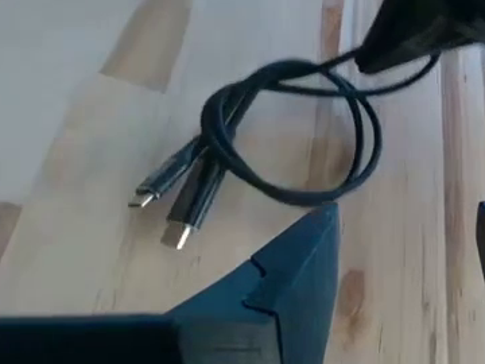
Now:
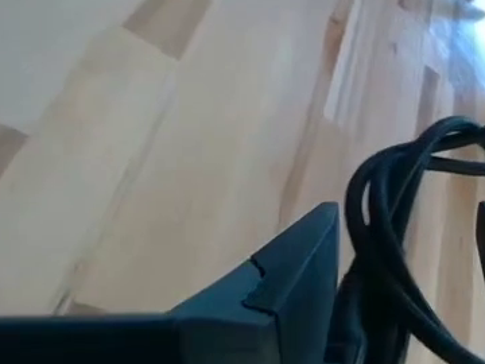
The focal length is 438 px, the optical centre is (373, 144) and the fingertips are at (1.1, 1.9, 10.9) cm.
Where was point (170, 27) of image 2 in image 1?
[151, 60]
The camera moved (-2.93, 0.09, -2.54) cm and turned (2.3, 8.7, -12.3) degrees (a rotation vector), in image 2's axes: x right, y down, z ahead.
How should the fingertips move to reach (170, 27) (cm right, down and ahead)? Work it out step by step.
Same point in image 1: (151, 60)
Lens distortion: small
With the camera's turn undone = (151, 60) rotated by (-2.3, -8.7, 12.3) degrees = (87, 15)
Shift in x = 87 − 170 = -83 px
Pixels from centre = 87 − 373 = -286 px
Depth = (focal length × move right − pixels from centre × move ahead) / shift = (438 × (-2.93) − (-286) × (-2.54)) / (-83) = (-1283.34 − 726.44) / (-83) = -2009.78 / (-83) = 24.2 cm
Right of the camera = (x − centre x) × depth / focal length = (170 − 373) × 24.2 / 438 = -11.2 cm
Down from the camera = (y − centre y) × depth / focal length = (27 − 144) × 24.2 / 438 = -6.5 cm
From the fingertips = (right, down, depth) − fingertips = (-11.2, -6.5, 24.2) − (1.1, 1.9, 10.9) = (-12.3, -8.4, 13.3) cm
Would closing now pinch that exact spot? no
